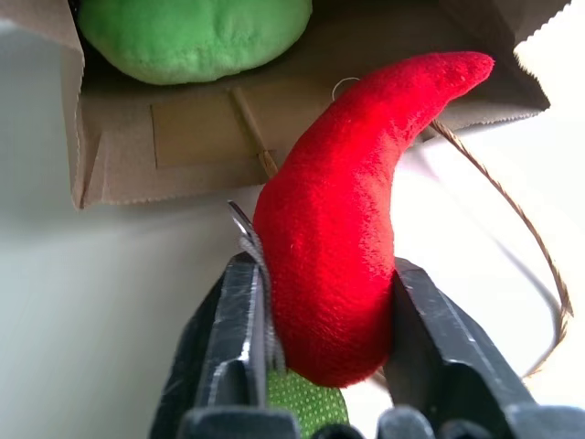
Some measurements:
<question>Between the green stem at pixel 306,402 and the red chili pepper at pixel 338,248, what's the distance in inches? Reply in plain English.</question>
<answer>The actual distance between the green stem at pixel 306,402 and the red chili pepper at pixel 338,248 is close to 1.5 inches.</answer>
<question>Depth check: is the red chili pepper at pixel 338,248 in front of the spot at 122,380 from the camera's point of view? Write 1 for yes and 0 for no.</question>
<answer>1</answer>
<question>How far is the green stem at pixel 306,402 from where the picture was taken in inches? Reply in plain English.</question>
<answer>The photo places the green stem at pixel 306,402 at a depth of 3.3 inches.</answer>
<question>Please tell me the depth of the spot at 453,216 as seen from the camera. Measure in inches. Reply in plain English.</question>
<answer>The camera is separated from the spot at 453,216 by 5.6 inches.</answer>
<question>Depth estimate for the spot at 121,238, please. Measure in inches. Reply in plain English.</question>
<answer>In this image, the depth of the spot at 121,238 is roughly 5.2 inches.</answer>
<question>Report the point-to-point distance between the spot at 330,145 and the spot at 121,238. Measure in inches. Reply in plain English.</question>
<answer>distance from the spot at 330,145 to the spot at 121,238 is roughly 3.4 inches</answer>
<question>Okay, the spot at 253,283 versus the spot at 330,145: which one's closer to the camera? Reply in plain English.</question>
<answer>When the spot at 253,283 and the spot at 330,145 are compared by distance to the camera, the closer is the spot at 253,283.</answer>
